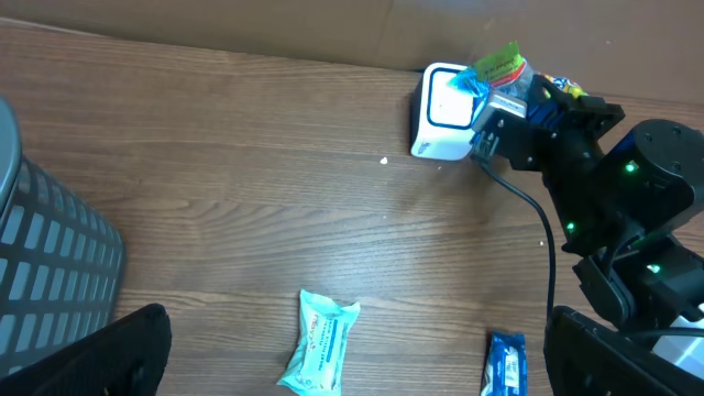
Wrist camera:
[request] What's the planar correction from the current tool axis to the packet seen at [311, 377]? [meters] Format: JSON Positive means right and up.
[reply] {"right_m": -0.048, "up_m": -0.300}
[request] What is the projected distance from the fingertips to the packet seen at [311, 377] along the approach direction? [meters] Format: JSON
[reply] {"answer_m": 0.212}
